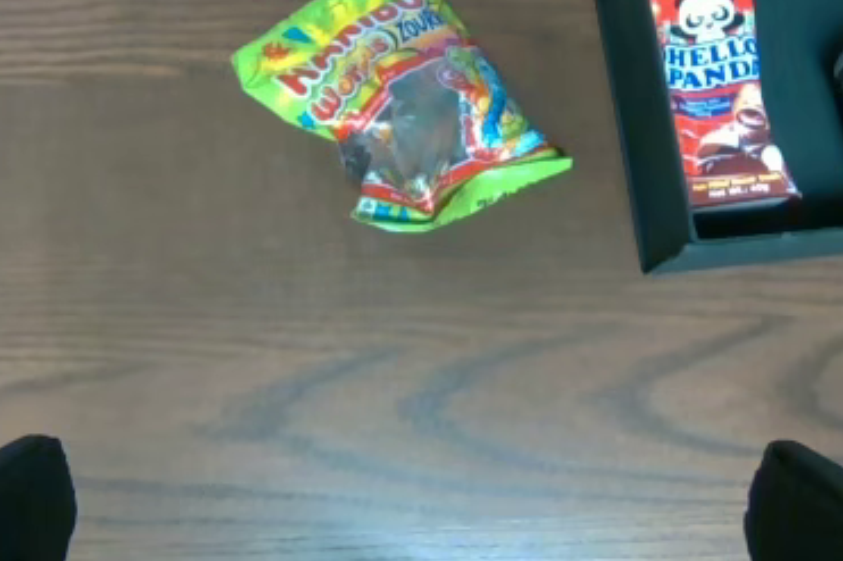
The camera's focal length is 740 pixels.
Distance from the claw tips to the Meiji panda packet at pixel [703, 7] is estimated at 37 centimeters.
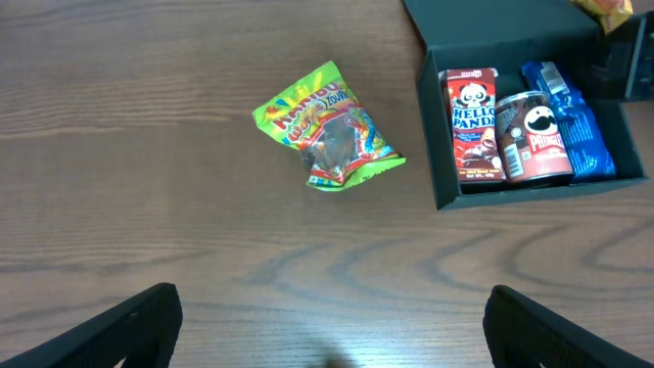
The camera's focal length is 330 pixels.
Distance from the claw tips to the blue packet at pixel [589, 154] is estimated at 40 centimeters.
